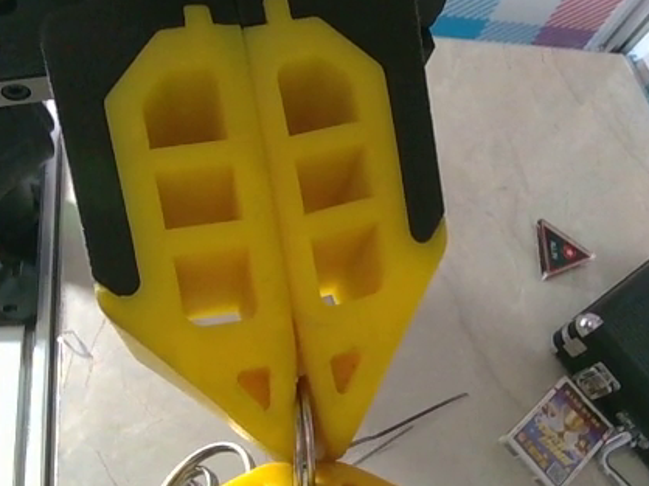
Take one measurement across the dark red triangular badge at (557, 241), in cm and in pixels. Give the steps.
True size ≈ 4.9 cm
Edges: (551, 225), (568, 268)
Size in pixels = √((568 − 551)² + (268 − 225)²) = 46 px
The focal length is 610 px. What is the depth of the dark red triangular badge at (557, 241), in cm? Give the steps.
Depth = focal length × true size / size in pixels = 610 × 4.9 / 46 = 65.0 cm
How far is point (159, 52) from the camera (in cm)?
7.8
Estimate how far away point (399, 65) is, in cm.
8.6
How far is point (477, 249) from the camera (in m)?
0.610
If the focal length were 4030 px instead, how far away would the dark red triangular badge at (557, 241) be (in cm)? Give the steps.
Depth = focal length × true size / size in pixels = 4030 × 4.9 / 46 = 429.3 cm
